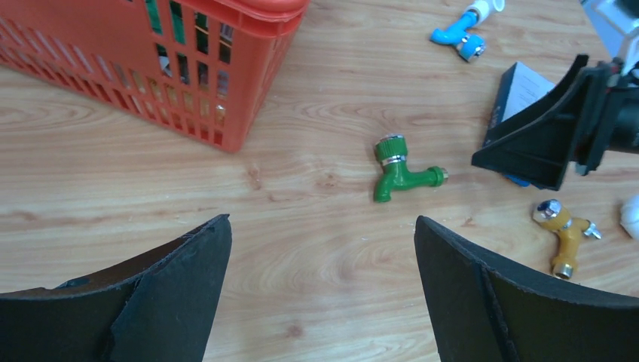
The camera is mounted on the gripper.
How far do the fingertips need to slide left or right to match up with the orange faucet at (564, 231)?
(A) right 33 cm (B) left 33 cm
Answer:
(A)
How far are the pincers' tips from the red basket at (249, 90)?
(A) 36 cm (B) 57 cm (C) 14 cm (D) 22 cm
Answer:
(C)
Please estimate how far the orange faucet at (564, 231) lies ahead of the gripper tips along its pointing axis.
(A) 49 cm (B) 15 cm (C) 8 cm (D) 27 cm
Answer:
(B)
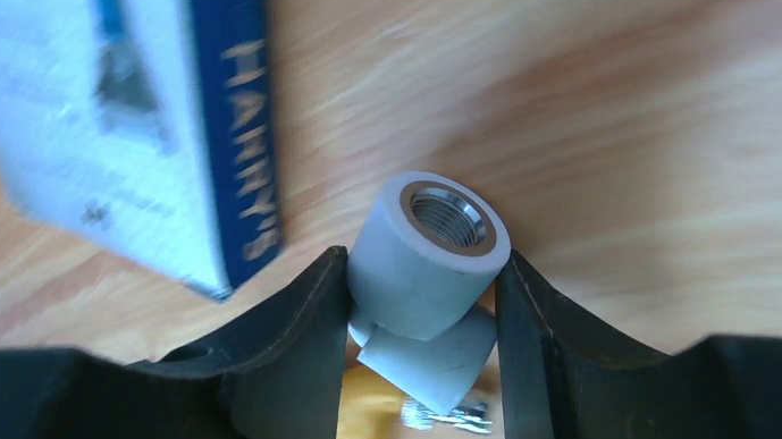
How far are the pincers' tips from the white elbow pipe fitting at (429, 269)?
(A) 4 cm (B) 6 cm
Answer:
(A)
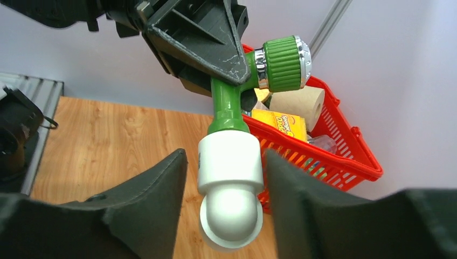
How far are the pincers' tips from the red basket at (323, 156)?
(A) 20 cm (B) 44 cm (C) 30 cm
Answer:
(C)
